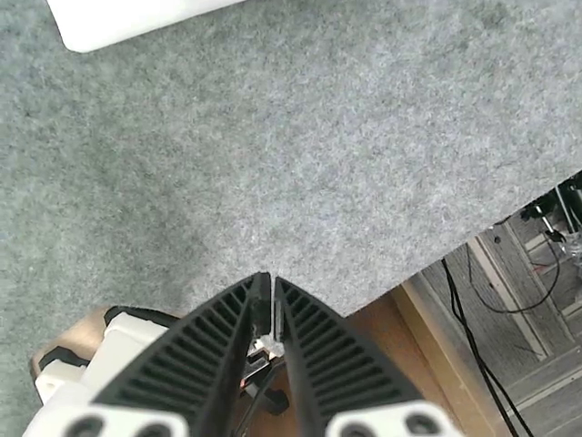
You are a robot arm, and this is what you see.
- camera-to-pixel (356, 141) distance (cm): 22.4
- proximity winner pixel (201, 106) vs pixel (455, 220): pixel (201, 106)
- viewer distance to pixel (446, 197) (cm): 23.9
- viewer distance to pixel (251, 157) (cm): 22.3
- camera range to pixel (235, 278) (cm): 24.6
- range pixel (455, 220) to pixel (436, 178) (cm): 3.0
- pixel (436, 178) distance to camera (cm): 23.5
